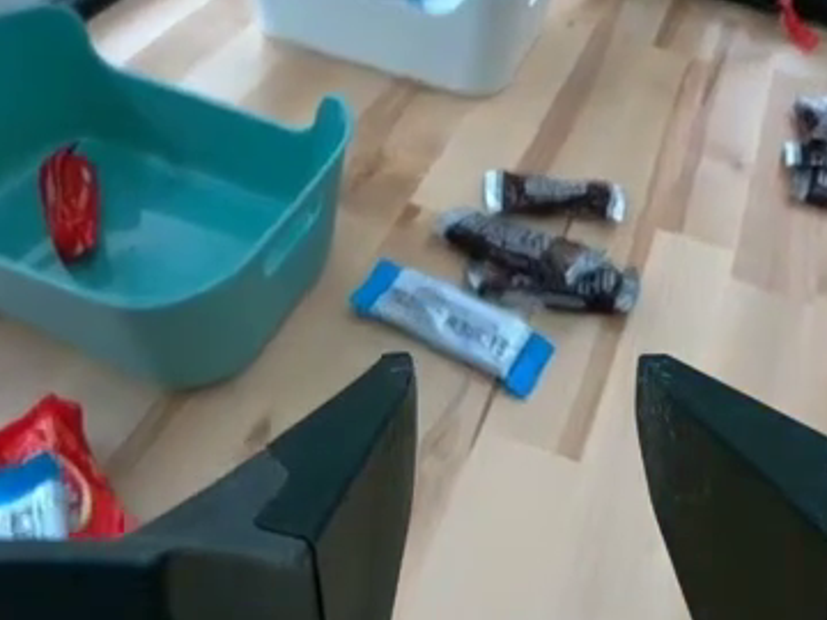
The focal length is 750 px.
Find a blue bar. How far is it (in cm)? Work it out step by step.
Location: (455, 322)
Edge pixels: (367, 279), (542, 369)
Size in the image = √((542 - 367)² + (369 - 279)²) = 197 px
Physical size ≈ 9.4 cm
Distance = focal length × physical size / size in the image = 750 × 9.4 / 197 = 35.8 cm
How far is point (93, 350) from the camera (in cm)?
30.8
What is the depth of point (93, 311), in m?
0.263
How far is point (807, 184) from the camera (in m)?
0.431
